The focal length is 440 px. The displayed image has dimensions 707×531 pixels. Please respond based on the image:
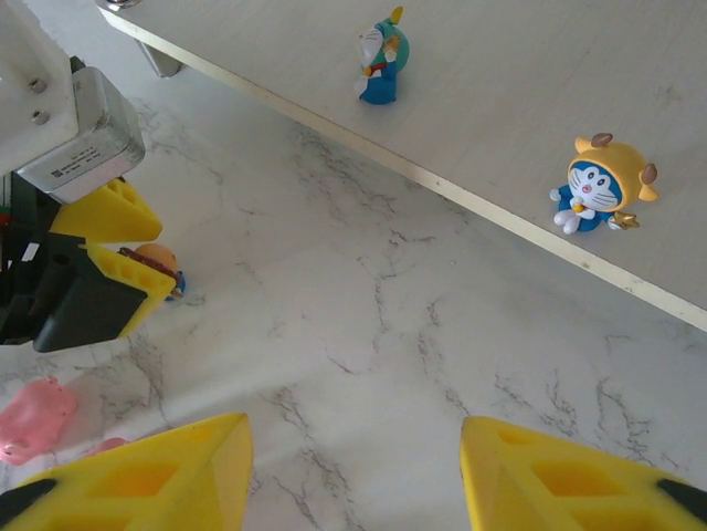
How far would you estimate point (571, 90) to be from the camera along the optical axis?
0.24 m

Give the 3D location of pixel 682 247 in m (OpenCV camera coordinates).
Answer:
(0.151, -0.010, 0.198)

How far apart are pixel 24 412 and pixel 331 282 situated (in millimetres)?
187

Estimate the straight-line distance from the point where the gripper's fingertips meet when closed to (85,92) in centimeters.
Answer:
15.7

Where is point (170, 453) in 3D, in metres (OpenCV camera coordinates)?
(-0.030, 0.031, 0.072)

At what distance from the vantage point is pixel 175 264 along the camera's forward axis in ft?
0.86

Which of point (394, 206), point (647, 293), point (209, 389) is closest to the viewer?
point (647, 293)

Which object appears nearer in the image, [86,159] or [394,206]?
[86,159]

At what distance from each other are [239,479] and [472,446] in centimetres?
4.6

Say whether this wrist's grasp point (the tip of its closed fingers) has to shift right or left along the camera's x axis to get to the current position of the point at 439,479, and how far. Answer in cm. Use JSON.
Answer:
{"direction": "right", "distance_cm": 4.5}

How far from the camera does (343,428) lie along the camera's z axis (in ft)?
0.80

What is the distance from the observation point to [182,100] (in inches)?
14.03

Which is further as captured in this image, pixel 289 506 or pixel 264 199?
pixel 264 199

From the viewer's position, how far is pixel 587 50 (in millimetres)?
251

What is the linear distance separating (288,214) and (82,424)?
0.594ft

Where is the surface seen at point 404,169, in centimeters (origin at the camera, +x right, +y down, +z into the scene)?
(2.8, -5.5, 24.0)

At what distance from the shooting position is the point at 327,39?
275 mm

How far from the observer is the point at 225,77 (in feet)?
0.92

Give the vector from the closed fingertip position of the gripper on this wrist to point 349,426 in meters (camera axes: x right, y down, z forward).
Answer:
(-0.003, 0.052, 0.149)

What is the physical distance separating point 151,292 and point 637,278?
0.24 metres

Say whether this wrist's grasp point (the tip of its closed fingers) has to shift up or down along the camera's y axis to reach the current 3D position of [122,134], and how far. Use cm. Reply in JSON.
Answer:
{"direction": "up", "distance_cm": 8.8}

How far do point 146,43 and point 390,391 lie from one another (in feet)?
0.97

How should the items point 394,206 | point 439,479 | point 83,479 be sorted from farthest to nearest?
point 394,206 > point 439,479 > point 83,479

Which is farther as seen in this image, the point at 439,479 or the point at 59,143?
the point at 439,479

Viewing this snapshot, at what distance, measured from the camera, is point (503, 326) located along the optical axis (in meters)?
0.26

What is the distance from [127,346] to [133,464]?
231 mm

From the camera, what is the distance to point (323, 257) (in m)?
0.29
